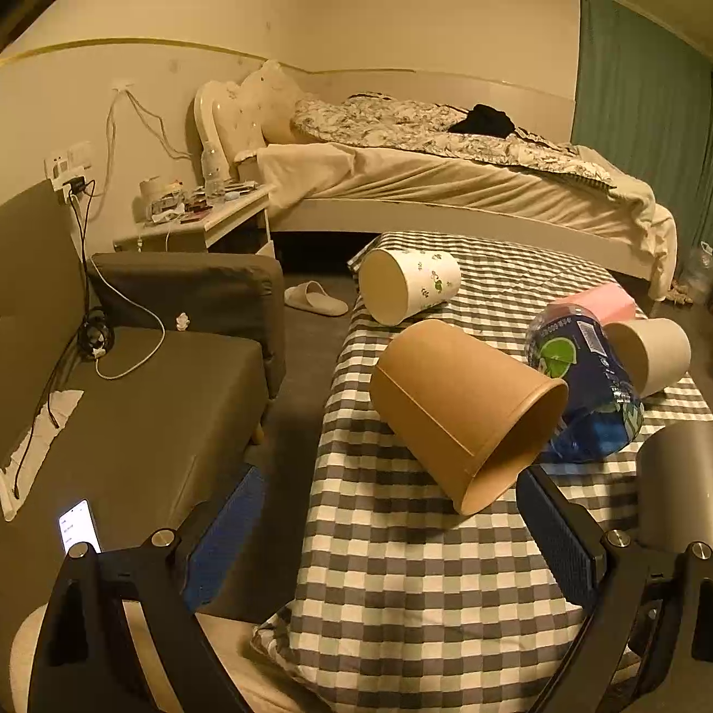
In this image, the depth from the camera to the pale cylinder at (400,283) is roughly 274 millimeters.
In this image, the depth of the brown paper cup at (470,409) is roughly 145 millimeters.
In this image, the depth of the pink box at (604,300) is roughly 270 millimeters.
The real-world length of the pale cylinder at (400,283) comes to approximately 95 millimeters.
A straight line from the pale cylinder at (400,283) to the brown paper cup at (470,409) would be 161 millimeters long.
